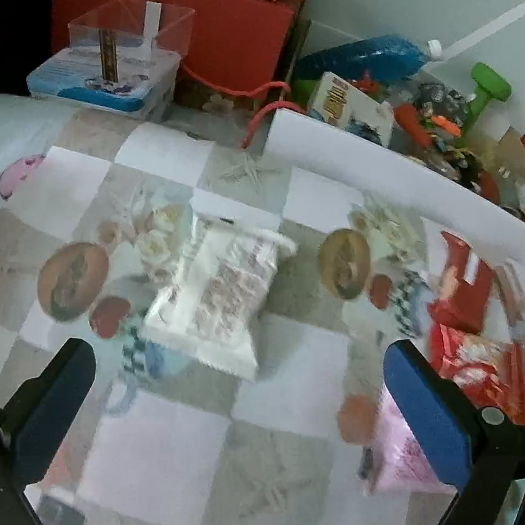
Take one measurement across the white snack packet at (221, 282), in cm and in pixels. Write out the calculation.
Actual size ≈ 8.2 cm
Endpoints: (196, 358), (241, 224)
Size in the image = √((241 − 196)² + (358 − 224)²) = 141 px
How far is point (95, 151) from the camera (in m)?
0.23
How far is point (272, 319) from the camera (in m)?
0.20
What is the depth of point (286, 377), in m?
0.18
